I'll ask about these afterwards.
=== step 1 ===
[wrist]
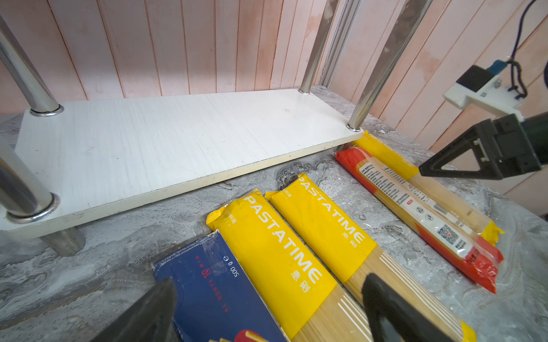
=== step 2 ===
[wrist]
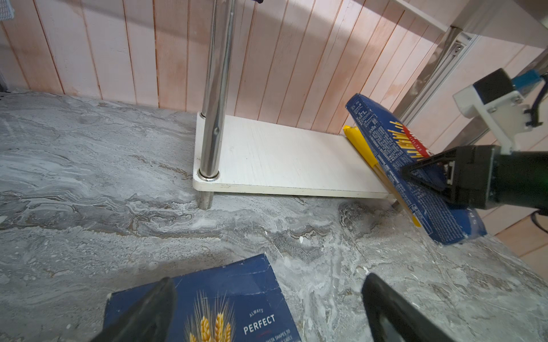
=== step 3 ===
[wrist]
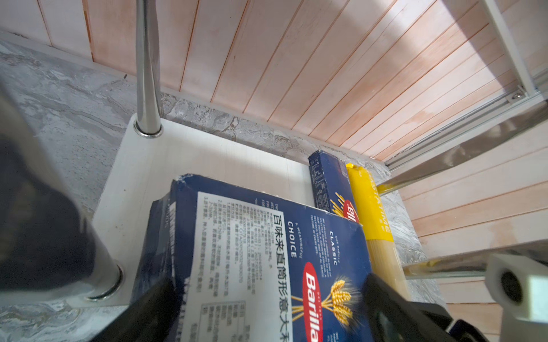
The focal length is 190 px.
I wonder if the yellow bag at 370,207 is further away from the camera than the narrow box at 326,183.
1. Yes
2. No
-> 1. Yes
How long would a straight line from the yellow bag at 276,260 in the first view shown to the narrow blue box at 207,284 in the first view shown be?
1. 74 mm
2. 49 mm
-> 1. 74 mm
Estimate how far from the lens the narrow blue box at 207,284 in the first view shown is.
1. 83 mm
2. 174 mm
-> 2. 174 mm
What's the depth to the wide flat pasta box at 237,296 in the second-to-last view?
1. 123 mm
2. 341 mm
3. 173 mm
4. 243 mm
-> 3. 173 mm
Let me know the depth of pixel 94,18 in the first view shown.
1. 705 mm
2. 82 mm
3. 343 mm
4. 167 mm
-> 3. 343 mm
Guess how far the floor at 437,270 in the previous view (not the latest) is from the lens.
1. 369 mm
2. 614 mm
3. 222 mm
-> 1. 369 mm
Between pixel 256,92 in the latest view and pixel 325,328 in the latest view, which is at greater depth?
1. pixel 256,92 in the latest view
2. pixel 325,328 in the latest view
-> 1. pixel 256,92 in the latest view
